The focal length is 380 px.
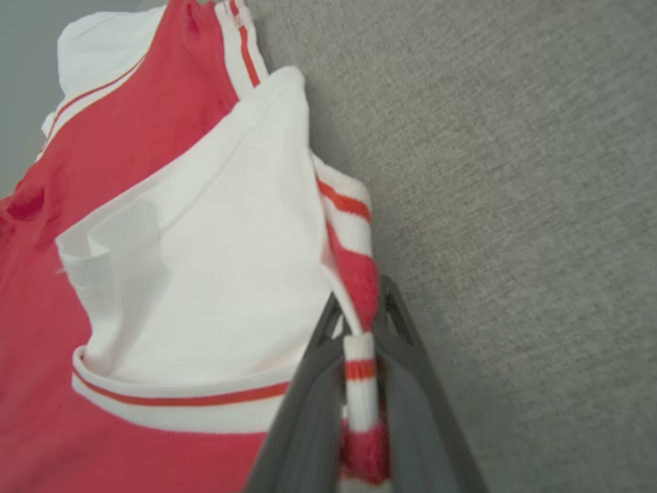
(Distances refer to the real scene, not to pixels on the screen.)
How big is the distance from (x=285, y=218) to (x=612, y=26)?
4.06 inches

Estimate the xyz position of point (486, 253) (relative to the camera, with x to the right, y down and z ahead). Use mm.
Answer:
(42, 2, 100)

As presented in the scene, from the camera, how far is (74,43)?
0.27m

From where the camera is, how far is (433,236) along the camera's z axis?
109 mm

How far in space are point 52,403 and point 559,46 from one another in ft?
0.82

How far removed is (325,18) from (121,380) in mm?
161

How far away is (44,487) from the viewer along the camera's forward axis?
0.17 m

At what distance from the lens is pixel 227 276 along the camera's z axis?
0.13m

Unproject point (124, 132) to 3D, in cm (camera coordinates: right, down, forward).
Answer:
(-10.3, -5.7, 19.9)

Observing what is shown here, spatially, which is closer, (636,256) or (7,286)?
(636,256)

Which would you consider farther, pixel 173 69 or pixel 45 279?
pixel 45 279

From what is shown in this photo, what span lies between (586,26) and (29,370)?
284 mm

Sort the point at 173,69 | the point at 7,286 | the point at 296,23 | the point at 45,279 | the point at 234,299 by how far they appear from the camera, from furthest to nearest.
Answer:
the point at 7,286 > the point at 45,279 > the point at 173,69 > the point at 296,23 > the point at 234,299

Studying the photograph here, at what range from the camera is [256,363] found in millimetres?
115

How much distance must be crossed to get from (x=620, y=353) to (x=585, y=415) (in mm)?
16

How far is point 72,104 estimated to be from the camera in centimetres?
24.2

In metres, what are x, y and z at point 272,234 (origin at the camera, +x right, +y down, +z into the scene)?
(-0.017, -0.004, 0.122)

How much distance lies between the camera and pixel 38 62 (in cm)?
71.2

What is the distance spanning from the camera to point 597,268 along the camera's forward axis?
8.7cm

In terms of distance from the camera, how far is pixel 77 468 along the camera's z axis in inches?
6.36

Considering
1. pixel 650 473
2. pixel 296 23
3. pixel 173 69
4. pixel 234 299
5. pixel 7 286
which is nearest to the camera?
pixel 650 473

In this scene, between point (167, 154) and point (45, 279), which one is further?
point (45, 279)

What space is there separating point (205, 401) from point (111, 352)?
51 mm
